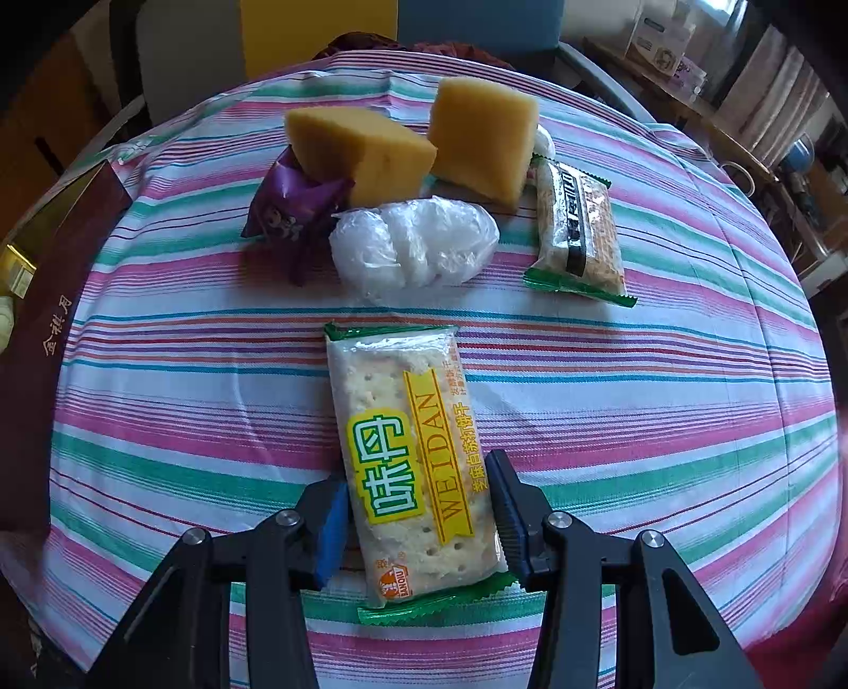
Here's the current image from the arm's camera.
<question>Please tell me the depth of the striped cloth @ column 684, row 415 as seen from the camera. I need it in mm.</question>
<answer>It's 134 mm away.</answer>
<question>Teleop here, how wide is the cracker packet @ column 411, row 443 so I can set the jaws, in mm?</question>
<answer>About 46 mm.</answer>
